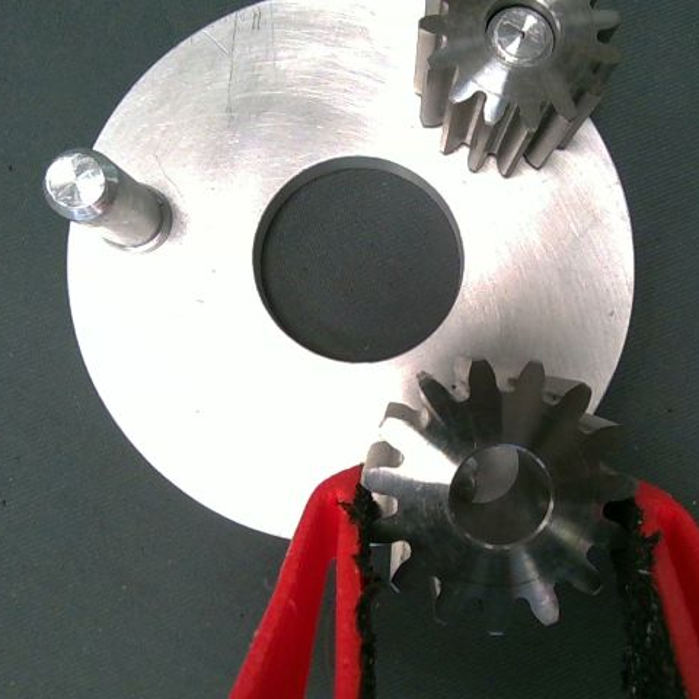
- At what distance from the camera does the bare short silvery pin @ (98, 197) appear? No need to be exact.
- The depth is 11 centimetres.
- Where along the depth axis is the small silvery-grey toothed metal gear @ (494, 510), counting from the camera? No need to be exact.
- Around 8 centimetres.
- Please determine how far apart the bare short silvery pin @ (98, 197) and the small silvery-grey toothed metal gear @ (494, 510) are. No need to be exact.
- They're about 9 centimetres apart.
